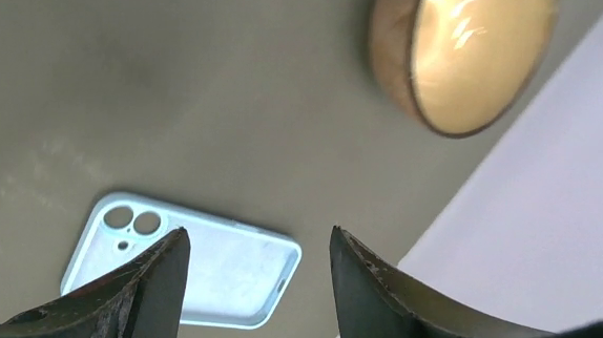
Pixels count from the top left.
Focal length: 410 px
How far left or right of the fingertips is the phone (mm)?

15 to the left

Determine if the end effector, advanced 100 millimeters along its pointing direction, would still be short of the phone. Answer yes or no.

no

